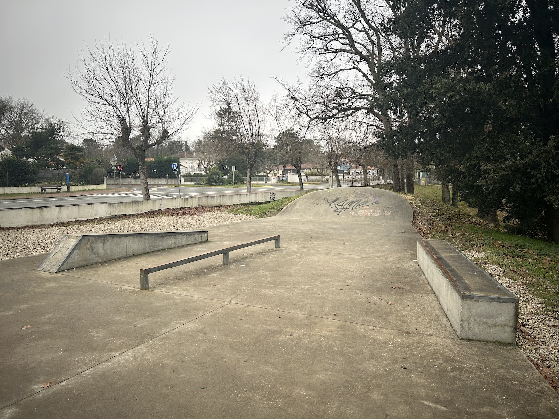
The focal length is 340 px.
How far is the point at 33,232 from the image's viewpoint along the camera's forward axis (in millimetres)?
10516

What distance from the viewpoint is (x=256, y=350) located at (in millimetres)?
3297

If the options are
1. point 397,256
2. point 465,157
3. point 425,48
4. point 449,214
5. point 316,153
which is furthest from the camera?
point 316,153

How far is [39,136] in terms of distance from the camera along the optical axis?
3872cm

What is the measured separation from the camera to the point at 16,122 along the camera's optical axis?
154ft

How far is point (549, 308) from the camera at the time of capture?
466 centimetres

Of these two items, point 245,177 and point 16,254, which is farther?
point 245,177

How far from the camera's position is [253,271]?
631 centimetres

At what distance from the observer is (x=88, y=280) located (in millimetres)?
5676

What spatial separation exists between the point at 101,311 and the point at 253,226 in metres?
8.47

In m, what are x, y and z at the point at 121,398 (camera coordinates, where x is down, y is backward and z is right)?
(1.41, -2.55, -1.18)

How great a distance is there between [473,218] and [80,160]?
40.3 metres

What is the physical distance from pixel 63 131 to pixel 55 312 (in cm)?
5242

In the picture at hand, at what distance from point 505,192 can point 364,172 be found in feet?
81.6

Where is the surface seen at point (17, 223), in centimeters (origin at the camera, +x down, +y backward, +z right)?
(48, -1148, -882)

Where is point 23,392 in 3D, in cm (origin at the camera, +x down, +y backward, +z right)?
(141, -263, -197)

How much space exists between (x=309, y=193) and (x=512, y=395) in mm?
15334

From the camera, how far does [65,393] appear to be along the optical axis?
8.61 feet

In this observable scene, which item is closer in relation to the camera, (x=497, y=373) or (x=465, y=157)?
(x=497, y=373)

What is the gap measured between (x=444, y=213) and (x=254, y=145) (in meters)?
14.8

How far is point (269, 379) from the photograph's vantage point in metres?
2.81

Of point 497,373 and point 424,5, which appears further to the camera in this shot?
point 424,5

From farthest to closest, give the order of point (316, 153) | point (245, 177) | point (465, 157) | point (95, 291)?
point (245, 177) > point (316, 153) > point (465, 157) > point (95, 291)
